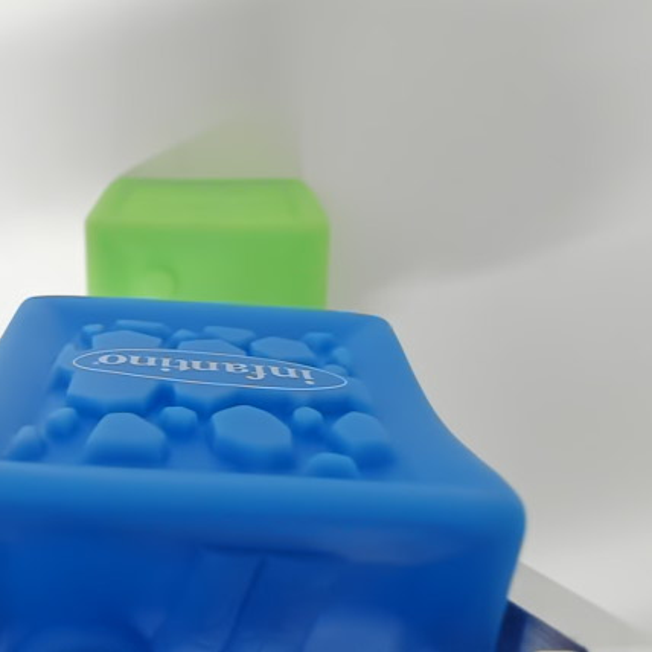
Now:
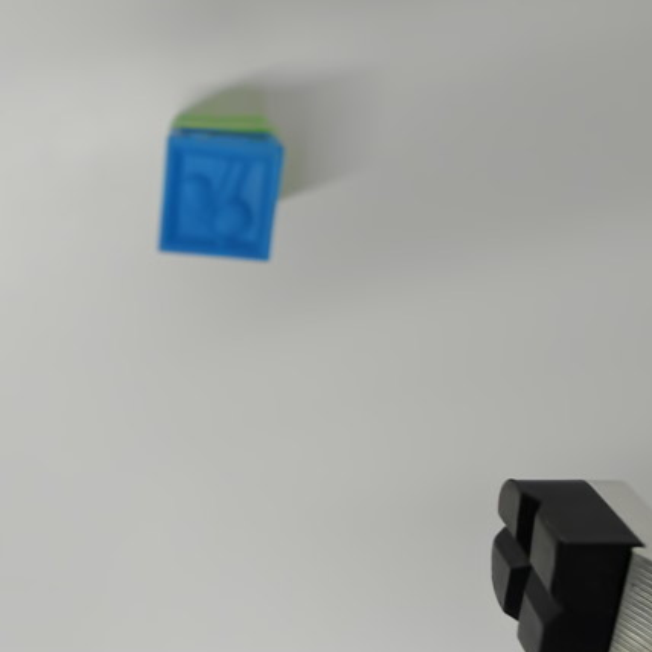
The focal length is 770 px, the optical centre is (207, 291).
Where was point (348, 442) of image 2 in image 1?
out of view
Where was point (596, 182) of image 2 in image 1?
out of view
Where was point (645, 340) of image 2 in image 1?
out of view
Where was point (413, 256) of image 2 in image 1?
[593, 446]
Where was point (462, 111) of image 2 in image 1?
out of view
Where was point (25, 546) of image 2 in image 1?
out of view
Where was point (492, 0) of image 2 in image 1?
out of view
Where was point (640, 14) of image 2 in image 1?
out of view
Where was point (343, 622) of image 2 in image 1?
out of view
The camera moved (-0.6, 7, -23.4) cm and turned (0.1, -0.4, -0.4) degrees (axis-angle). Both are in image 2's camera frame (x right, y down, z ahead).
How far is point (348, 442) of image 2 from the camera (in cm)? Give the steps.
Match in image 1: out of view, so can't triangulate
Depth ≈ 51.1 cm
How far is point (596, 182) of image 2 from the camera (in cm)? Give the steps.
Match in image 1: out of view, so can't triangulate
Depth ≈ 45.8 cm
